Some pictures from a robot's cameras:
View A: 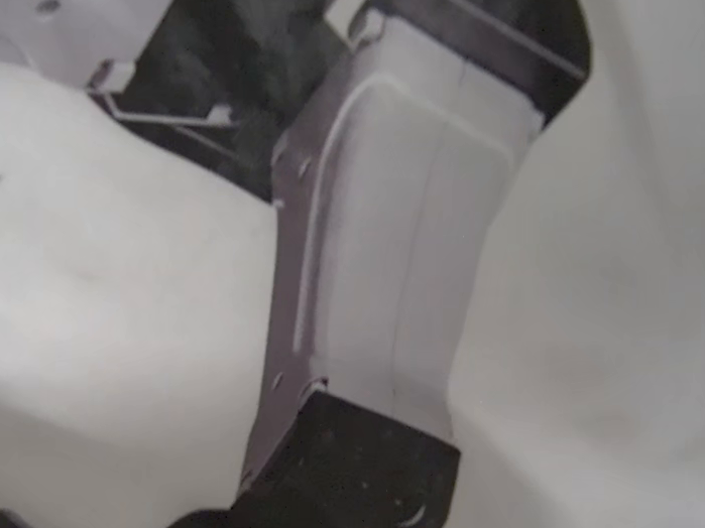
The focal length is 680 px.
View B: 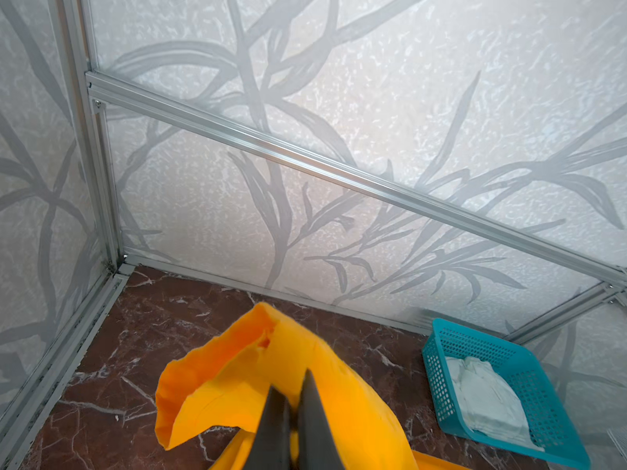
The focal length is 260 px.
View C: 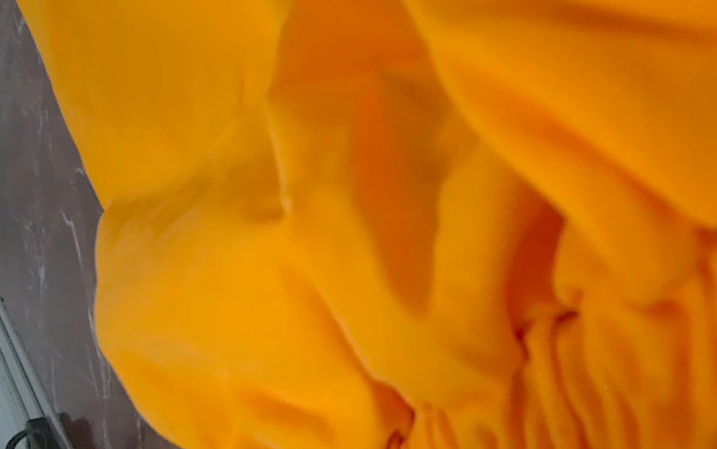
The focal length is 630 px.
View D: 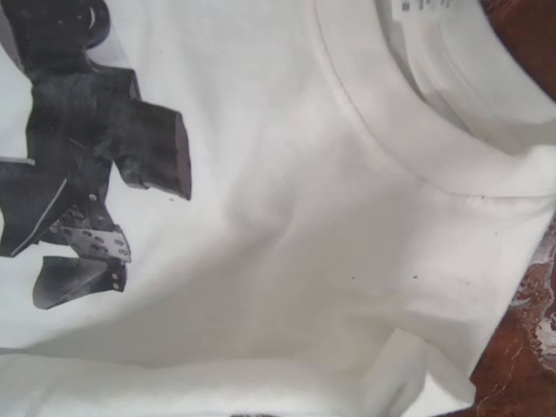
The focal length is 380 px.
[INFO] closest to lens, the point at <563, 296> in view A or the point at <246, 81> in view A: point at <246, 81> in view A
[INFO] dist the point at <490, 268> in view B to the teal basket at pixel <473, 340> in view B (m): 0.210
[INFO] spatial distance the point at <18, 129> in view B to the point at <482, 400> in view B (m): 1.059
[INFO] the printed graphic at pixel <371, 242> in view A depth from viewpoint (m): 0.126
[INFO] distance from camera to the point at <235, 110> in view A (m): 0.117
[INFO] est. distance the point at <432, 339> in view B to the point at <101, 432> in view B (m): 0.739
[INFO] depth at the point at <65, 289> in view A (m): 0.120
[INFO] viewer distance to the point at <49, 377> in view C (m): 0.403
